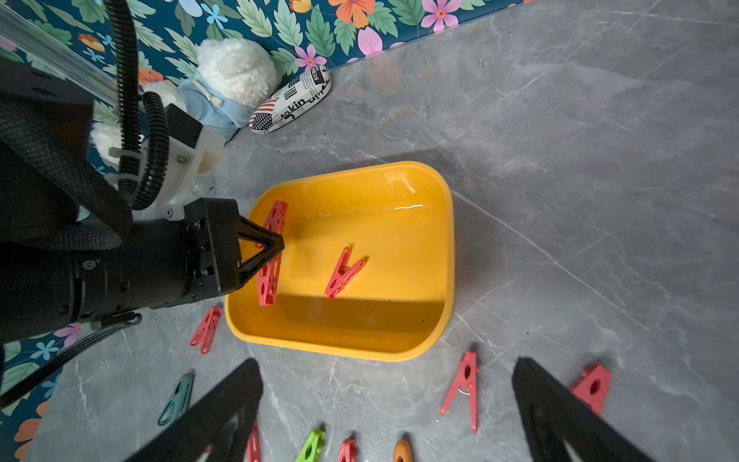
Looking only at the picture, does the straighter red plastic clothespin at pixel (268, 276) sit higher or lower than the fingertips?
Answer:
Higher.
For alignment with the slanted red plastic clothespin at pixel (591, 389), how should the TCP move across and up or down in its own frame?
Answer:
Right: 15.5 cm and down: 9.8 cm.
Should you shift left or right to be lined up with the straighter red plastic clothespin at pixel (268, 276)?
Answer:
Left.
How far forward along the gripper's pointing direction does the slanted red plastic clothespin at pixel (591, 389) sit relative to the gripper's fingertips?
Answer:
Around 5.9 cm.
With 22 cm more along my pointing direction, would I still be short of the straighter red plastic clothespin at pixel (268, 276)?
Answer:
No.
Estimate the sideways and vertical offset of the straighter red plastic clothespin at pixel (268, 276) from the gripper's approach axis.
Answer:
Left: 11.3 cm and down: 7.1 cm.
